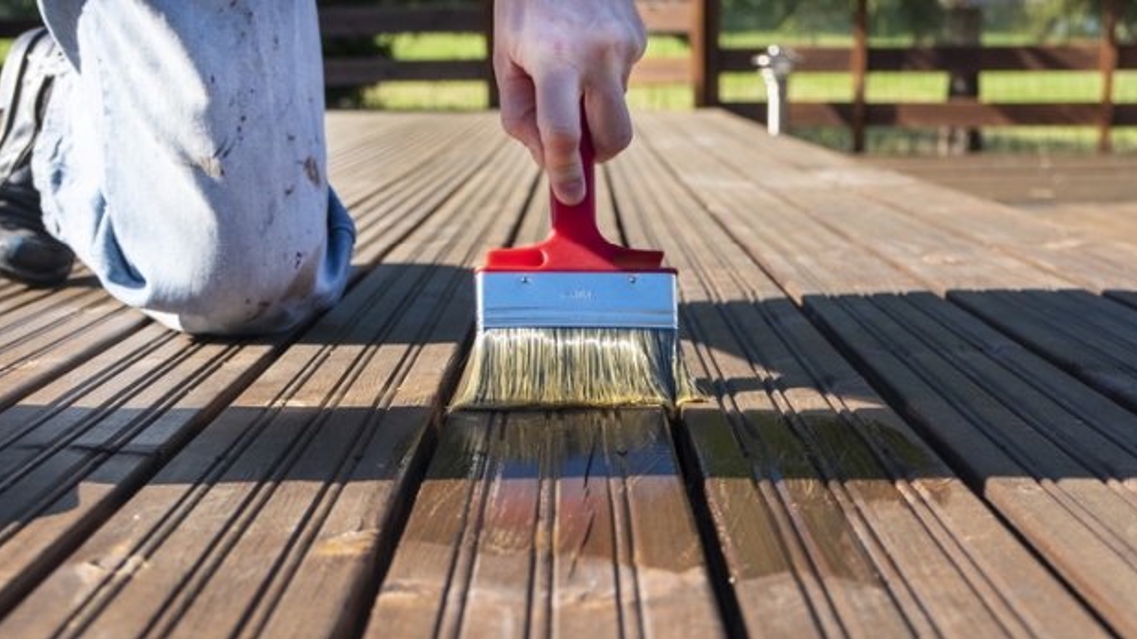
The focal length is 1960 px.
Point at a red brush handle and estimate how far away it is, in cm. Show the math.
Location: (574, 237)
Endpoints: (480, 268), (661, 252)
Size in pixels = √((661 − 480)² + (268 − 252)²) = 182 px
Real size ≈ 9.0 cm
Distance = focal length × real size / size in pixels = 1960 × 9.0 / 182 = 96.9 cm
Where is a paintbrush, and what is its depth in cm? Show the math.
Location: (574, 322)
Endpoints: (471, 355), (674, 289)
Size in pixels = √((674 − 471)² + (355 − 289)²) = 213 px
Real size ≈ 10.7 cm
Distance = focal length × real size / size in pixels = 1960 × 10.7 / 213 = 98.5 cm
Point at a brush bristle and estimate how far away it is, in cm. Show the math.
Location: (574, 370)
Endpoints: (464, 372), (687, 366)
Size in pixels = √((687 − 464)² + (372 − 366)²) = 223 px
Real size ≈ 11.2 cm
Distance = focal length × real size / size in pixels = 1960 × 11.2 / 223 = 98.4 cm
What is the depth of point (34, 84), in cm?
136.0
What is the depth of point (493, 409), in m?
0.98
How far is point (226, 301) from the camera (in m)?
1.11
